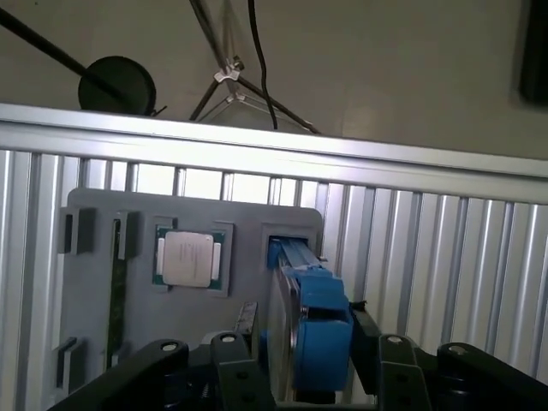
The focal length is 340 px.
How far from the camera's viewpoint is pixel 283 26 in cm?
108.6

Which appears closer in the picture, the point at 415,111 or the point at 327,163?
the point at 327,163

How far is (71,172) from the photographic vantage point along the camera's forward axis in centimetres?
27.8

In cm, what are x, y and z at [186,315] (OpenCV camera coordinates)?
(-6.9, 8.3, 26.8)

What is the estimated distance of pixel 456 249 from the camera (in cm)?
28.9

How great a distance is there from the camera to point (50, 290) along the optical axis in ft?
0.903

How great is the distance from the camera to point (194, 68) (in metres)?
1.056

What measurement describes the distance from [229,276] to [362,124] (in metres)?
0.932

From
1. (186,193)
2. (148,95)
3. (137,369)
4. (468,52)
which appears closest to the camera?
(137,369)

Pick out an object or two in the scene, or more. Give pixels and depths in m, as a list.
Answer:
- CPU chip [189, 259]: 0.260 m
- disk [321, 318]: 0.134 m

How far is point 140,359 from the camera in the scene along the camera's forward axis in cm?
10.0

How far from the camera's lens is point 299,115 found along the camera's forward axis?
1.069 meters

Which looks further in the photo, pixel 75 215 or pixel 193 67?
pixel 193 67

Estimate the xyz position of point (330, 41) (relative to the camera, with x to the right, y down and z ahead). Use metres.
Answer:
(0.185, -0.545, 1.088)

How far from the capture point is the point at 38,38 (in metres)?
0.696

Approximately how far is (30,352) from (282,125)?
0.876 m

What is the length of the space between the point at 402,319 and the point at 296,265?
15.4 centimetres

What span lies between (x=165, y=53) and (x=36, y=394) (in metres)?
1.020
